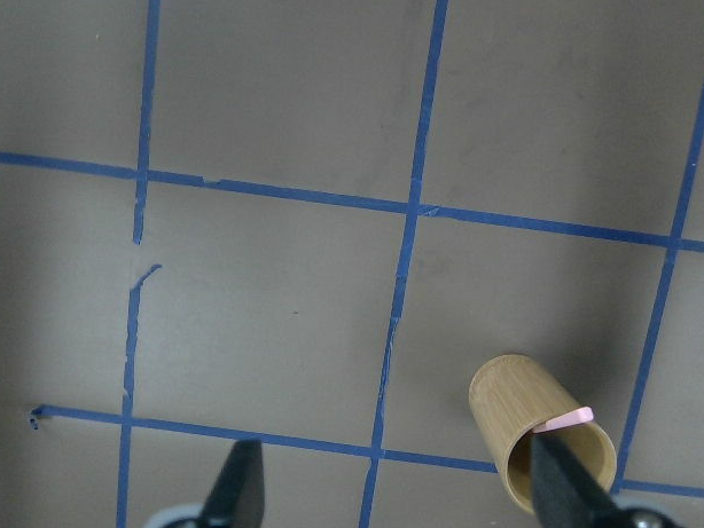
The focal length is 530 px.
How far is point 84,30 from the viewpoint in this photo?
457mm

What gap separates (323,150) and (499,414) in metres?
0.263

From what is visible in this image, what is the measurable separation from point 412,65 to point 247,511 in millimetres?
406

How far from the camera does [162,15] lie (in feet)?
1.484

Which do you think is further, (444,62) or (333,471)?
(333,471)

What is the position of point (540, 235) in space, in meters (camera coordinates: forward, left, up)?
(0.475, -0.168, 0.026)

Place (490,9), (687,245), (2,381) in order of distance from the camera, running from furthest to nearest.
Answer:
(2,381)
(687,245)
(490,9)

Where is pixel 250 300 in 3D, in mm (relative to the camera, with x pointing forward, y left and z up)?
(494, 94, -34)

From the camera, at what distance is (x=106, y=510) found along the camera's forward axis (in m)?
0.536

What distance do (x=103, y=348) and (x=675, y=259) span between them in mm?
533

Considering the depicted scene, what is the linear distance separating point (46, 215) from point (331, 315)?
0.903ft

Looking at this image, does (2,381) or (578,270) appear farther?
(2,381)

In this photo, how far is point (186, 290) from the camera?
19.44 inches

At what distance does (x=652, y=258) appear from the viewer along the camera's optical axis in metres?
0.476

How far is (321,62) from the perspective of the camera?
45.5 centimetres

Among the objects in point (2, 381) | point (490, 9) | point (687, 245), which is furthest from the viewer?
point (2, 381)

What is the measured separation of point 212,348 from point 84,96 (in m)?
0.251

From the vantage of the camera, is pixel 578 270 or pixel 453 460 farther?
pixel 453 460

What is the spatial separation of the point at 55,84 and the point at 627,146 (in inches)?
19.69

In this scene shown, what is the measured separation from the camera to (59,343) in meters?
0.507

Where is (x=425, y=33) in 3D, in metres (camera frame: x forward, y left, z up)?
(0.449, -0.062, 0.194)

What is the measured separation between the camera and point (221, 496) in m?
0.119

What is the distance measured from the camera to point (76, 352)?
0.508 m
